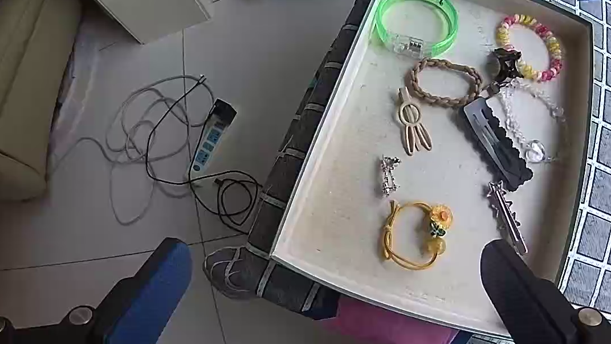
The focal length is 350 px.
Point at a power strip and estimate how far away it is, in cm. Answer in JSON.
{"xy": [212, 139], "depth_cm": 90.1}
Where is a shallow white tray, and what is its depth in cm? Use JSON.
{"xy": [321, 150], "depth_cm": 28.1}
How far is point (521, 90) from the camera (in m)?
0.282
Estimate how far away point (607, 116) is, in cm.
27.0
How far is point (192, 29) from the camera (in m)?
1.034
